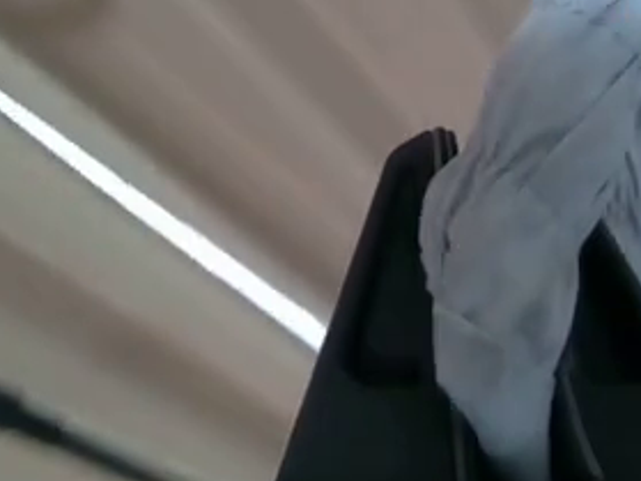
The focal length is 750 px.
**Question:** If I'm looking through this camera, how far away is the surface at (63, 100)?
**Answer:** The camera is separated from the surface at (63, 100) by 72.5 cm.

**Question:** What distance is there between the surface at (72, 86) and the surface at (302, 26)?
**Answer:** The straight-line distance between the surface at (72, 86) and the surface at (302, 26) is 22.6 cm.

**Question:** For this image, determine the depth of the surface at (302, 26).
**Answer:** The distance from the camera to the surface at (302, 26) is 76.0 cm.

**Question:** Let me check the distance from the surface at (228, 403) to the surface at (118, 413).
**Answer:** From the surface at (228, 403) to the surface at (118, 413) it is 13.2 cm.

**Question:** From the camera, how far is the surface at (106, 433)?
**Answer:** Seen from the camera, the surface at (106, 433) lies at a depth of 96.5 cm.

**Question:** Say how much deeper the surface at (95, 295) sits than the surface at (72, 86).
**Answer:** The depth gap between the surface at (72, 86) and the farther surface at (95, 295) is 12.5 cm.

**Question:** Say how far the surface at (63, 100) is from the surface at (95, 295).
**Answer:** The distance separating the surface at (63, 100) and the surface at (95, 295) is roughly 22.5 cm.

